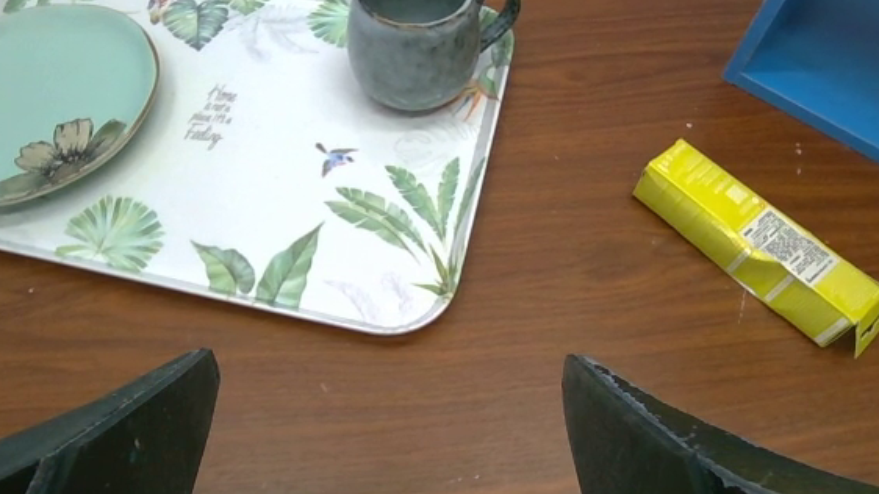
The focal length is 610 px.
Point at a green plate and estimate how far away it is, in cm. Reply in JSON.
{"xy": [38, 94], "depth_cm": 46.5}
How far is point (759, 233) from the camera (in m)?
0.386
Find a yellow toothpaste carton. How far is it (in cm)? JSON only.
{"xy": [760, 247], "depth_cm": 38.1}
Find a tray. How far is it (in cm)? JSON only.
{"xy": [266, 191], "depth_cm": 43.3}
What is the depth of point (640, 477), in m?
0.098
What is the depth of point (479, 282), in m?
0.406
